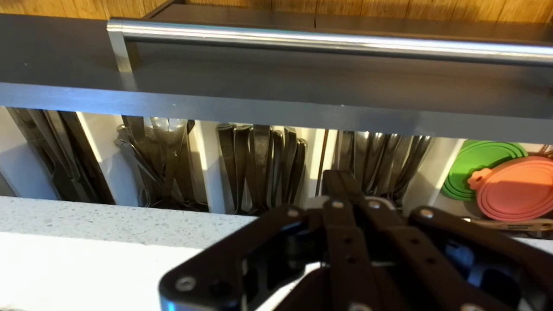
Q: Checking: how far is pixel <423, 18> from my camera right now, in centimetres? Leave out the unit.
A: 29.6
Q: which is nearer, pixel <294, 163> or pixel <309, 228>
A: pixel <309, 228>
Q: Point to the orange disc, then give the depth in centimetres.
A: <516, 188>, 35.7 centimeters
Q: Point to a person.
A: No person in view
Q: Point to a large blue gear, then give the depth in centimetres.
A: Not in this picture
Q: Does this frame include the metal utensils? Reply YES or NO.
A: YES
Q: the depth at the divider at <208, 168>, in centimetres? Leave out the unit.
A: 34.8
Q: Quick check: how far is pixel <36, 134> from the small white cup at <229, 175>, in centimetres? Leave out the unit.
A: Can't see any small white cup
